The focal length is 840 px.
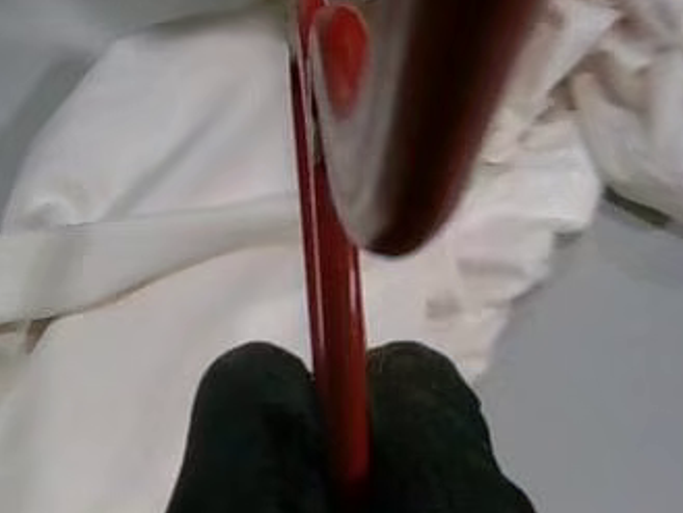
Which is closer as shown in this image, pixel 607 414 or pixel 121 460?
pixel 121 460

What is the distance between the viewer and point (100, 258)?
212mm

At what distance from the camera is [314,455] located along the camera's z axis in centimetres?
7.1

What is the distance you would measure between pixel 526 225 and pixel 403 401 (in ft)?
0.77

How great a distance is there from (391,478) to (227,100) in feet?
0.64

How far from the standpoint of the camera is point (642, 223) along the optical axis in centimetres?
34.5

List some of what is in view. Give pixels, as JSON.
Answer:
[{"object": "thin red bar", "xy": [324, 271]}]

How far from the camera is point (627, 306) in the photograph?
0.32m

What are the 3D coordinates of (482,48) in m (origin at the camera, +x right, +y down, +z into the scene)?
(0.008, -0.012, 0.052)

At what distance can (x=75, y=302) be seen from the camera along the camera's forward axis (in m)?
0.21

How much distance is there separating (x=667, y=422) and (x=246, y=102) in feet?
0.59

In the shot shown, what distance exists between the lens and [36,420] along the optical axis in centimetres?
19.6

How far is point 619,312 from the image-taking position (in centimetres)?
31.4

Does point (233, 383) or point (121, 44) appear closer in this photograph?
point (233, 383)

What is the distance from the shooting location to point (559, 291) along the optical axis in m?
0.31

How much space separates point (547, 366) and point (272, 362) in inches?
8.71

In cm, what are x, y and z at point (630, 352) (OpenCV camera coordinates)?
(10.1, 3.4, 30.6)

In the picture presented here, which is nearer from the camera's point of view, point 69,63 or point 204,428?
point 204,428
